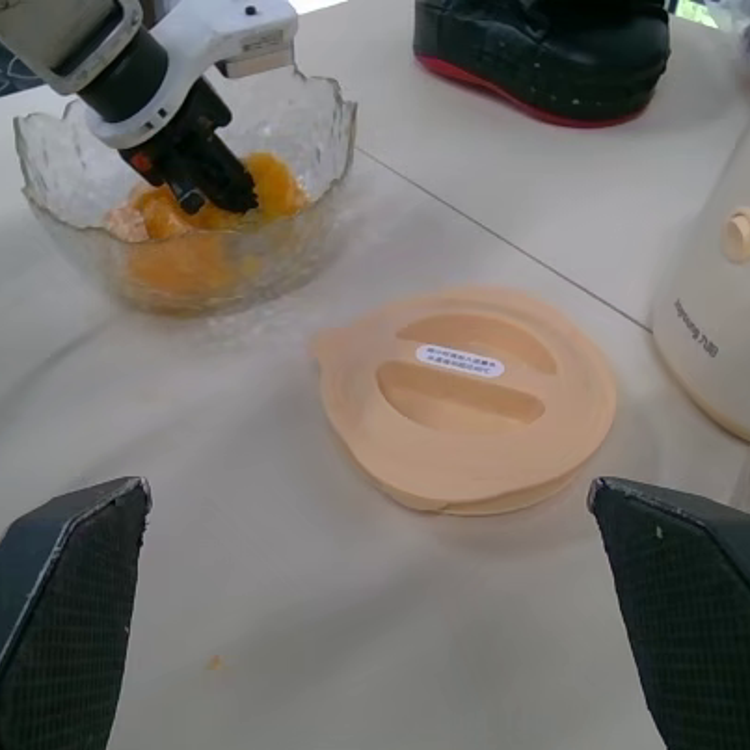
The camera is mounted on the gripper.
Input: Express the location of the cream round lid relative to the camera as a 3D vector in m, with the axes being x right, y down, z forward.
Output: (0.069, -0.020, 0.325)
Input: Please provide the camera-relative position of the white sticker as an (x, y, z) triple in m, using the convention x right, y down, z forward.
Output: (0.065, -0.037, 0.328)
